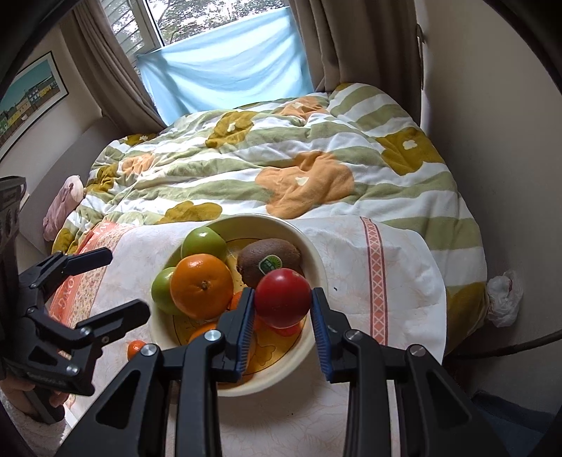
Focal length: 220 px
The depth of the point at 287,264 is 20.2 cm.
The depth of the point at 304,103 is 85.9 cm.
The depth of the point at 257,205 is 57.1 cm.
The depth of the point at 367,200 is 48.8 cm.
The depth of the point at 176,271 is 17.9 cm.
